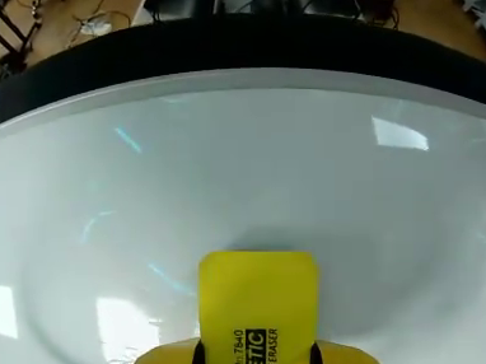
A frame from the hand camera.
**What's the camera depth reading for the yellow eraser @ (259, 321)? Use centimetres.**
about 8.7 centimeters

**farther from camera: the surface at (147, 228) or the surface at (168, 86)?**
the surface at (168, 86)

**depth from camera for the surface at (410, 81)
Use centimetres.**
about 15.4 centimeters

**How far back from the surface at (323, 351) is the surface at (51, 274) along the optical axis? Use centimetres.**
about 5.0 centimeters

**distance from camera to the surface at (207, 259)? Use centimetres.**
about 9.4 centimeters

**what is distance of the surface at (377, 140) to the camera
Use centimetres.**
about 14.3 centimeters

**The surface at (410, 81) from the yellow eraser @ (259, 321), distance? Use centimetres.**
about 17.9 centimeters

